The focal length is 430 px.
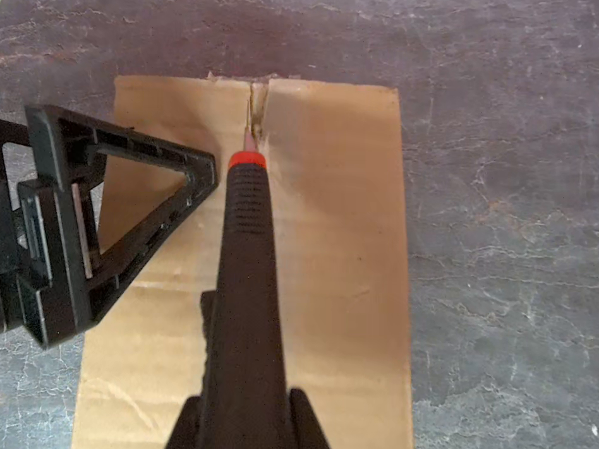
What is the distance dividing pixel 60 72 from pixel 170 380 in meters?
0.301

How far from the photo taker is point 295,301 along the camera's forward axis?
176 millimetres

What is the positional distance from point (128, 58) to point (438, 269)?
0.309 m

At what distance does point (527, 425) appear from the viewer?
35.1 cm

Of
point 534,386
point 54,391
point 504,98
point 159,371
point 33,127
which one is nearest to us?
point 33,127

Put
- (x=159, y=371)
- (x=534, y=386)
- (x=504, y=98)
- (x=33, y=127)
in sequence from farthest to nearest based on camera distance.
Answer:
(x=504, y=98), (x=534, y=386), (x=159, y=371), (x=33, y=127)

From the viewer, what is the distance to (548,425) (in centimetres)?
35.3

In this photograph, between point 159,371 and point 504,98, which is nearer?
point 159,371

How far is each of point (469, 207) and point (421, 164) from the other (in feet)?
0.160

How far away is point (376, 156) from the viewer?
19.3 cm

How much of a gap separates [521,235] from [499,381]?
10.6 cm

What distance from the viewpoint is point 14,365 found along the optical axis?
307 millimetres

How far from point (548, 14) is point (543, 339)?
0.868 ft

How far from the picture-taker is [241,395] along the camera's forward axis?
0.071 metres

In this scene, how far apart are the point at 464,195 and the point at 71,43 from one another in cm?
36.1

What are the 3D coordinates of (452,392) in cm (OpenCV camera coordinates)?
(10.8, 11.3, 34.8)

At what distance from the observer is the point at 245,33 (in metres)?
0.369

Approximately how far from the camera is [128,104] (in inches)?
7.08

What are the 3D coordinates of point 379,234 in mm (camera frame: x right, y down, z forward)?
(32, 3, 188)

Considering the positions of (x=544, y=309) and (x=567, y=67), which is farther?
(x=567, y=67)

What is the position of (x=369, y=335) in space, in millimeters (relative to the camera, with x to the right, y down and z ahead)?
(26, 40, 181)

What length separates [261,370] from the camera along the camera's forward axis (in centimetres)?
7.4

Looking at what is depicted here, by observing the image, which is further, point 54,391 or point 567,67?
point 567,67
